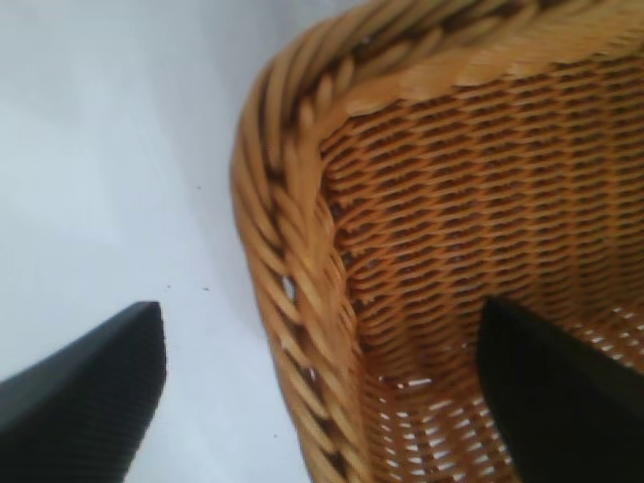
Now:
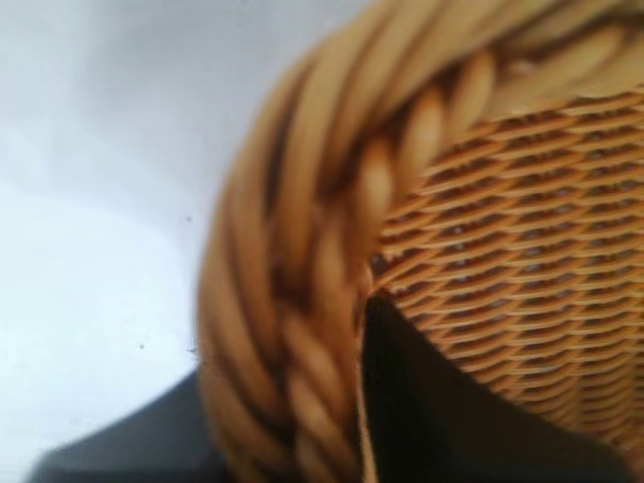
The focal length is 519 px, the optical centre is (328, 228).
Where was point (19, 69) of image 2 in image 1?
[77, 91]
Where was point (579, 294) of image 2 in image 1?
[486, 228]
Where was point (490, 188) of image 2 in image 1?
[411, 153]
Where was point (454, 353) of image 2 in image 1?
[399, 277]
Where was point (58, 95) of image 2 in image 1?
[104, 107]
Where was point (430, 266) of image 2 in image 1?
[374, 211]
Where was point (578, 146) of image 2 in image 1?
[471, 119]
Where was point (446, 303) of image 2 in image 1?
[389, 239]
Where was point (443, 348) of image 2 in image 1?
[390, 274]
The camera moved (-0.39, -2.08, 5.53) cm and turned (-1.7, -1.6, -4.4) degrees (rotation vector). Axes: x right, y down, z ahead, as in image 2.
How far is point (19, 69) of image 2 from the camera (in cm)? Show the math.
Match in image 1: (77, 91)
Lens distortion: small
Corrected for the turn = (77, 91) rotated by (1.7, 1.6, 4.4) degrees = (104, 58)
Parallax in x = 104 - 19 = 85 px
Pixels from centre = 104 - 328 = -224 px
Depth = (focal length * move right - pixels from centre * move ahead) / parallax = (519 * (-0.39) - (-224) * 5.53) / 85 = (-202.41 - (-1238.72)) / 85 = 1036.31 / 85 = 12.2 cm
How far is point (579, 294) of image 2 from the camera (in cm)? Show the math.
Match in image 1: (486, 228)
Lens distortion: small
Corrected for the turn = (486, 228) rotated by (1.7, 1.6, 4.4) degrees = (502, 225)
Parallax in x = 502 - 579 = -77 px
Pixels from centre = 502 - 328 = 174 px
Depth = (focal length * move right - pixels from centre * move ahead) / parallax = (519 * (-0.39) - 174 * 5.53) / (-77) = (-202.41 - 962.22) / (-77) = -1164.63 / (-77) = 15.1 cm
